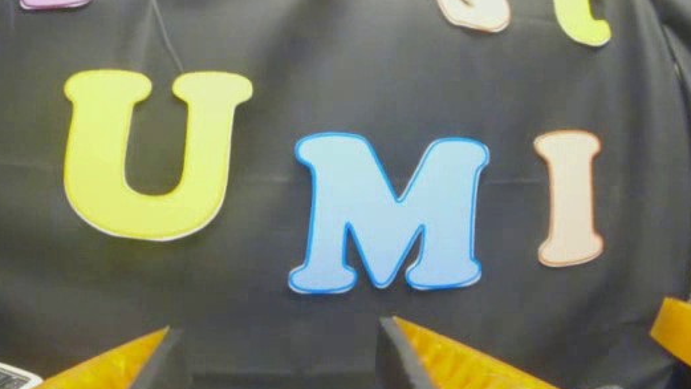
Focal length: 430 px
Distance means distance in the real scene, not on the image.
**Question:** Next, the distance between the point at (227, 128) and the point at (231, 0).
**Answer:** about 30.0 cm

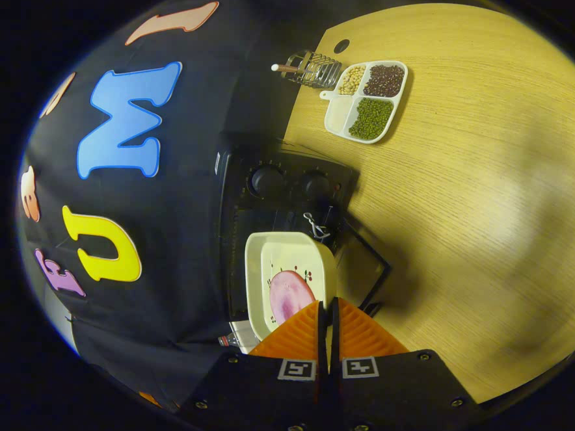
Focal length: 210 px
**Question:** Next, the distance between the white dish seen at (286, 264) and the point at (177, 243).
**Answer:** about 53.5 cm

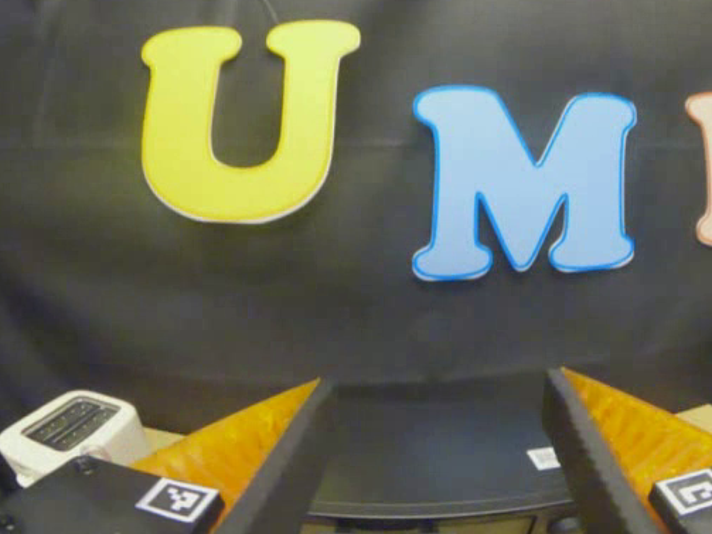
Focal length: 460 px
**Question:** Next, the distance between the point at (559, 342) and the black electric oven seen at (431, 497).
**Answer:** about 40.4 cm

